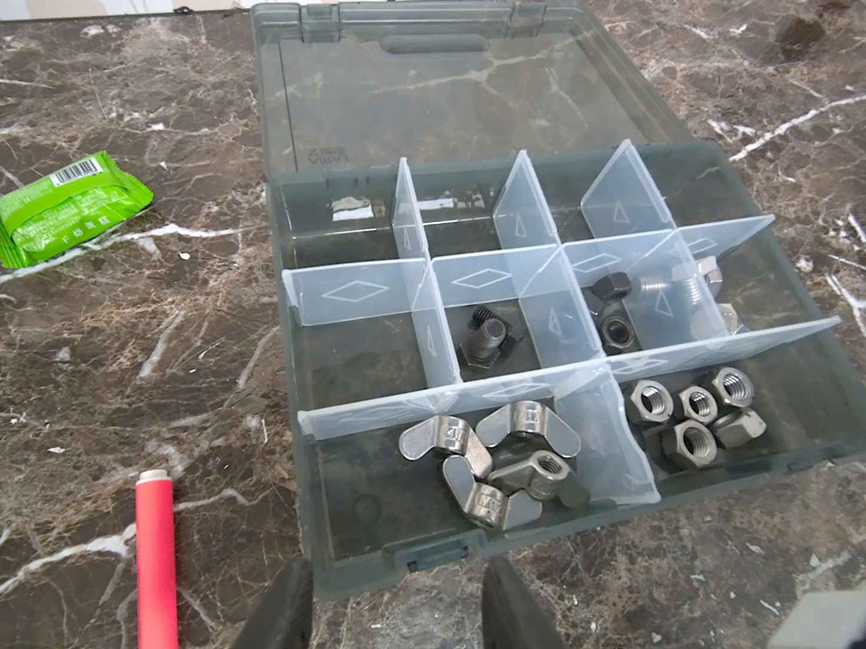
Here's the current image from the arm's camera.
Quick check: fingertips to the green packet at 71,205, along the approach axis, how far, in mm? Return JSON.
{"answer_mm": 186}

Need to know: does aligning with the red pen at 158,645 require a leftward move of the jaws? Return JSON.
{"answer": true}

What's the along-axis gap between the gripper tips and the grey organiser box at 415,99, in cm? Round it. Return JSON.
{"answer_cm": 31}

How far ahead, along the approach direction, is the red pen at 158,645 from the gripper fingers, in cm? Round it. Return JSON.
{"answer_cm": 4}

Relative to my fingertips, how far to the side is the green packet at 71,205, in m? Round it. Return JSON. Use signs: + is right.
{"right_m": -0.19}

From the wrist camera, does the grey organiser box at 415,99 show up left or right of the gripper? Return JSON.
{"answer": "right"}

